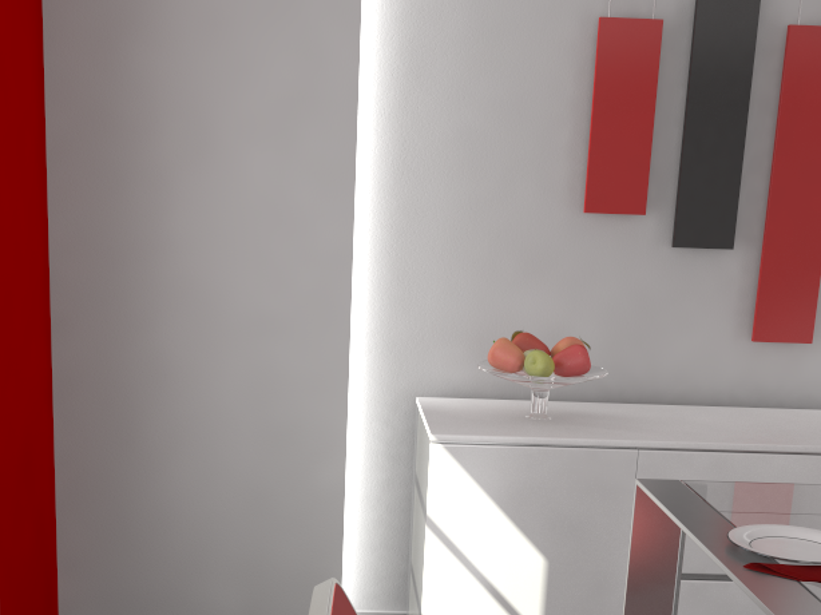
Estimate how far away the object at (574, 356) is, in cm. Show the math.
Edges: (571, 335), (571, 376)
True span ≈ 12.4 cm
Span in pixels = 376 − 335 = 41 px
Focal length ≈ 1190 px
Depth = focal length × true span ÷ span in pixels = 1190 × 12.4 ÷ 41 = 359.9 cm
